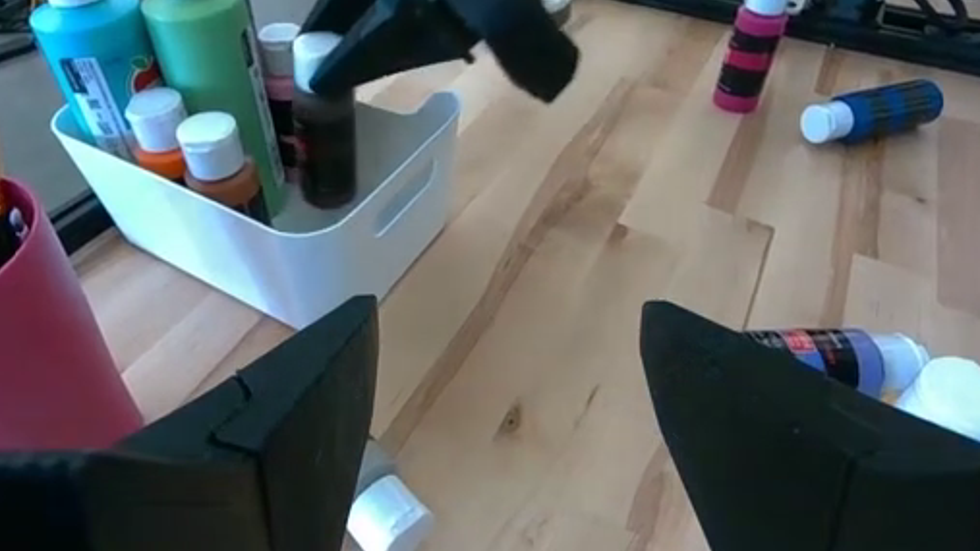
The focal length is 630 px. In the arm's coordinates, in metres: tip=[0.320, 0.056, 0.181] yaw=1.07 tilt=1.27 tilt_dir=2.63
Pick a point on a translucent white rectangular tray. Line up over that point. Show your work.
Translucent white rectangular tray: at (337, 229)
Where the gripper would land: below the image
Error right in the image ≈ -0.057 m
Error up in the image ≈ 0.136 m
Image right, in the arm's axes = (cos(yaw), sin(yaw)) = (cos(1.07), sin(1.07)) = (0.480, 0.877)
Image up, in the arm's axes = (-sin(yaw), cos(yaw)) = (-0.877, 0.480)
Move = error right * image right + error up * image up = -0.057 * (0.480, 0.877) + 0.136 * (-0.877, 0.480) = (-0.147, 0.015) m
Target = tip + move = (0.320, 0.056) + (-0.147, 0.015) = (0.173, 0.071) m
Distance to move = sqrt((-0.147)^2 + 0.015^2) = 0.148 m
Lined up before moving (within 0.02 m)? 0.148 >= 0.02, so no
